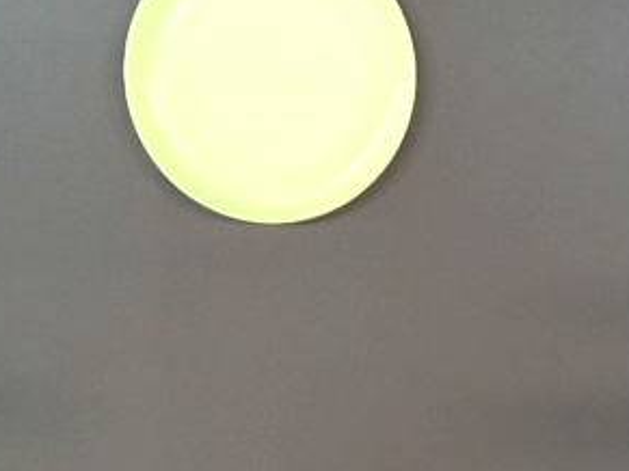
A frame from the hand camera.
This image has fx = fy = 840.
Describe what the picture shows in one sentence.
A round, pale yellow-green plate lies on a plain grey surface, with its top edge cut off by the frame.
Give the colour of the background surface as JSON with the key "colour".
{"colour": "grey"}
How far does the camera sit from the yellow plate seen at column 271, row 74 in metres?
0.558 metres.
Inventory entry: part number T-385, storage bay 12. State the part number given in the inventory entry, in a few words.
Part number T-385
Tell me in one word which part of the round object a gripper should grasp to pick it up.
Rim
